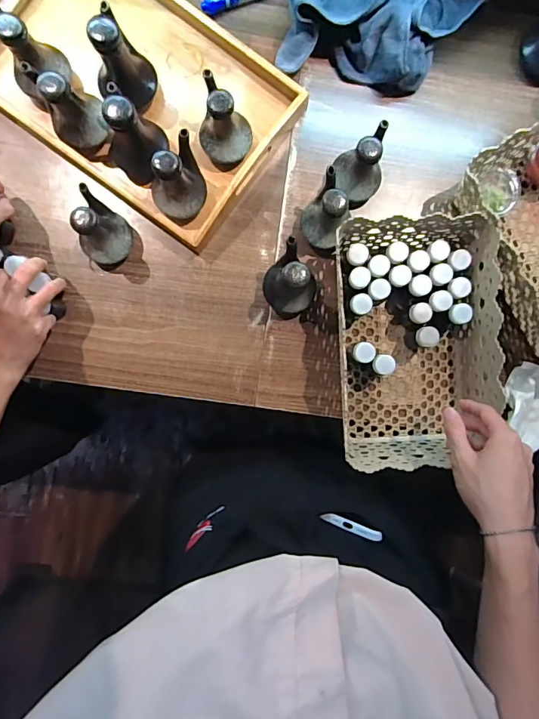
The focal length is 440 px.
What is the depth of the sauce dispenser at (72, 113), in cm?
52.9
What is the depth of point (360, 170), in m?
0.526
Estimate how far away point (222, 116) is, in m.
0.509
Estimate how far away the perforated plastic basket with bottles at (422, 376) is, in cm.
55.6
